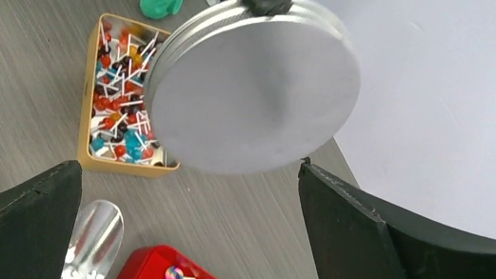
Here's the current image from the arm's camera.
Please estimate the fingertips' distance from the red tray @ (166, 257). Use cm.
32.5 cm
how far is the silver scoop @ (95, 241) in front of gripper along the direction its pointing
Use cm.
8.7 cm
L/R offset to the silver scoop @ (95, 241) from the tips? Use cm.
10.9 cm left
